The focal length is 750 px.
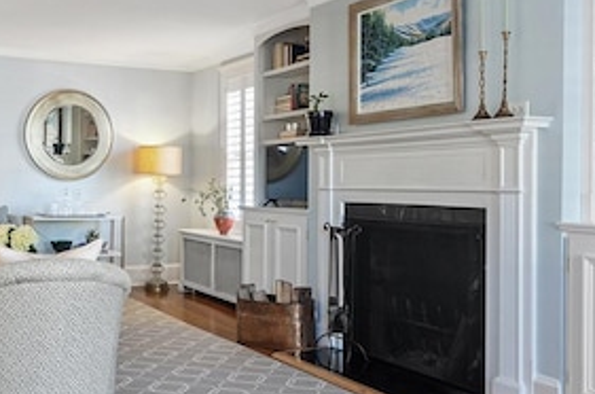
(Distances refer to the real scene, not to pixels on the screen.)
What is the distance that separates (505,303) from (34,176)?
4.91 m

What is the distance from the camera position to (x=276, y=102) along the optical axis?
6.21 meters

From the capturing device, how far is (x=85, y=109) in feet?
24.4

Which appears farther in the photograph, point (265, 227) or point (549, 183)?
point (265, 227)

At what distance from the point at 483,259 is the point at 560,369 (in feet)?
2.15

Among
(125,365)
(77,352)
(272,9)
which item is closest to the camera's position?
(77,352)

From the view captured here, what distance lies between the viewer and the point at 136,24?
235 inches

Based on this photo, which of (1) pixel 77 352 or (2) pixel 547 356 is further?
(2) pixel 547 356

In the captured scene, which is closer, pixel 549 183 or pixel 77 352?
pixel 77 352

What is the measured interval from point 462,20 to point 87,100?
175 inches

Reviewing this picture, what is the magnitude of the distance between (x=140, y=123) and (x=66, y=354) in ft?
17.6

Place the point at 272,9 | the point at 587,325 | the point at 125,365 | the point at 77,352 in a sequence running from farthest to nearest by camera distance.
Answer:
the point at 272,9 → the point at 125,365 → the point at 587,325 → the point at 77,352

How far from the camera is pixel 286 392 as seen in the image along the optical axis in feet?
13.2

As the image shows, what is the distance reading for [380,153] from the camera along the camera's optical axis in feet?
15.0

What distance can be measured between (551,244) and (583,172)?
0.36 m

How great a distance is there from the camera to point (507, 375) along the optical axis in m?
3.86

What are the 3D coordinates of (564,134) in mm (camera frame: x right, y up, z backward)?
(1205, 283, -3644)

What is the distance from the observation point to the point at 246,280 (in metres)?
6.07

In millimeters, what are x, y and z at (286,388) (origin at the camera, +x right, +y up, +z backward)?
(-67, -1046, -4104)

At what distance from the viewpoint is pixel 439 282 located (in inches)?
170

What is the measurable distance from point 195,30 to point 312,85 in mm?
1572

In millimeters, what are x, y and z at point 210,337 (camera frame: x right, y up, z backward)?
(-630, -1010, -5332)

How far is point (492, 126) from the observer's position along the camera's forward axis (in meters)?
3.79
